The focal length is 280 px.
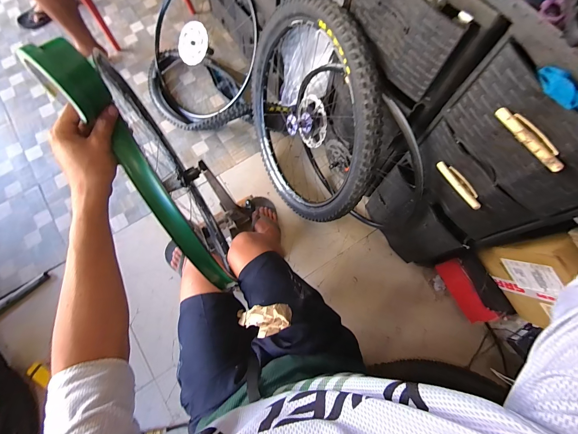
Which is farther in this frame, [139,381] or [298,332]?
[139,381]

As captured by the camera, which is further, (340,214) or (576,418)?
(340,214)

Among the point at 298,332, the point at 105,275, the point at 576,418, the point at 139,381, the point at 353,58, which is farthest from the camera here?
the point at 139,381

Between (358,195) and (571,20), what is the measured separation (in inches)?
19.54

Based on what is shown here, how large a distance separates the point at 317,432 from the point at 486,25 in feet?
2.12

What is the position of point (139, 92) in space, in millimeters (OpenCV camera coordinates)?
(-762, -637, 1413)

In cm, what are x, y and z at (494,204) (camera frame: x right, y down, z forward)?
(47.6, -2.8, 64.3)

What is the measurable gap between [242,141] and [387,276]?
892mm

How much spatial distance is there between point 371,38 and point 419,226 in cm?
55.6

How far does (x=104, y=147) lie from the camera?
37.9 centimetres

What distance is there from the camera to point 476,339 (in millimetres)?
1070

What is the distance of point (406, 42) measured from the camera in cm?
58.1

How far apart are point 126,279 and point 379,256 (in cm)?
100.5

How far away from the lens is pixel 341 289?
44.45 inches

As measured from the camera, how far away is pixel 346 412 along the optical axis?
0.901ft

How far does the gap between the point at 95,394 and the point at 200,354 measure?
26.6 centimetres

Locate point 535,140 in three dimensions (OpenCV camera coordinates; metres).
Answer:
(0.424, -0.131, 0.476)

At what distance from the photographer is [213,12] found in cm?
150.1

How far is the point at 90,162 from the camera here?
0.36 metres

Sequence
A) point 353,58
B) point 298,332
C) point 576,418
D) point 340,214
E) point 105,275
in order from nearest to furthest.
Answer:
point 576,418 < point 105,275 < point 298,332 < point 353,58 < point 340,214

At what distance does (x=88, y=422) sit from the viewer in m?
0.28

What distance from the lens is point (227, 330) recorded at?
0.58 meters

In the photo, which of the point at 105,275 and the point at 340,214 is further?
the point at 340,214
